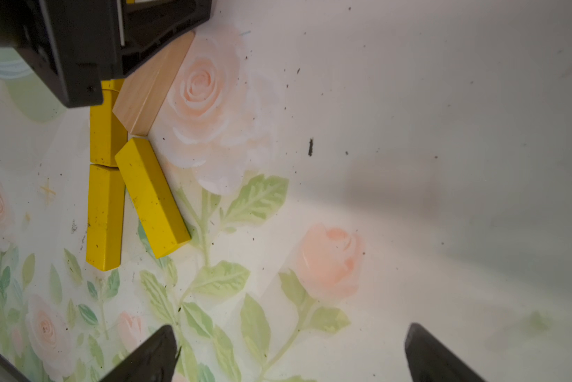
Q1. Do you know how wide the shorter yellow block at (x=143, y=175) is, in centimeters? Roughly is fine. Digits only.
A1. 3

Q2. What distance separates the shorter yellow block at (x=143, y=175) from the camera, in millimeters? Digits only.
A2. 192

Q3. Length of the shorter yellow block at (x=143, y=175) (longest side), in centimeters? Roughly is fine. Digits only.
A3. 9

